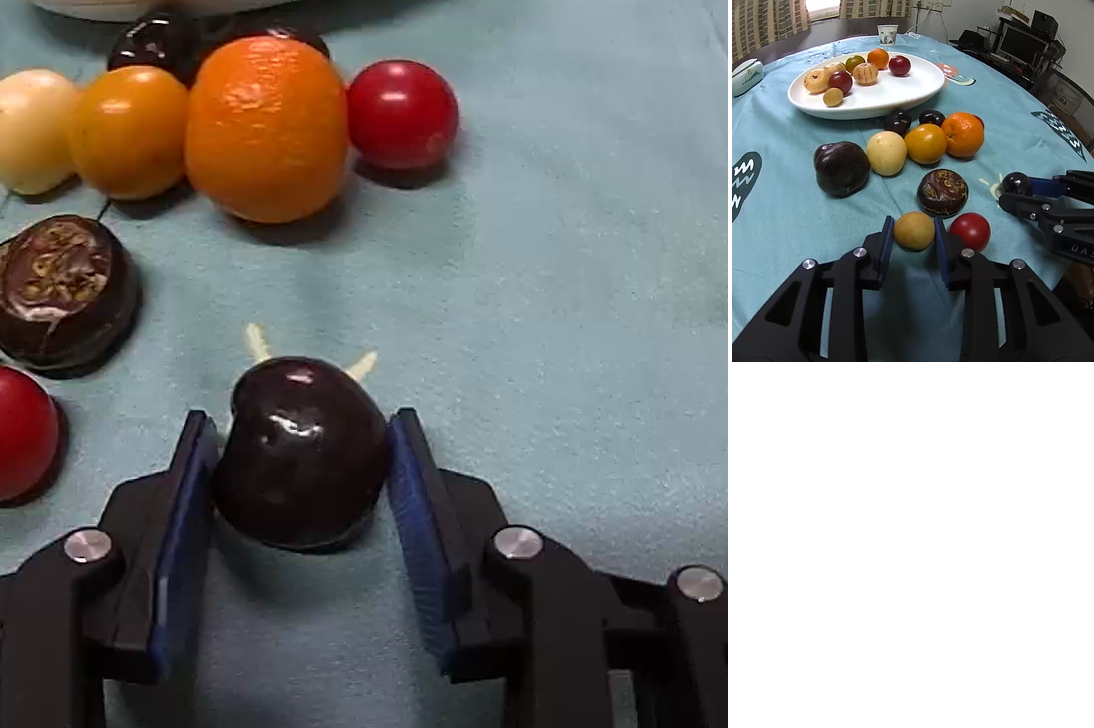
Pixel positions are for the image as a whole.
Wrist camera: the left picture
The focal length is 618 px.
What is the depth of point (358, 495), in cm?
10.6
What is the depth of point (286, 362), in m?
0.12
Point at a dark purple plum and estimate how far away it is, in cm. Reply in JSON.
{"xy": [299, 452], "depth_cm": 10.5}
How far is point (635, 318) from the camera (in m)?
0.13
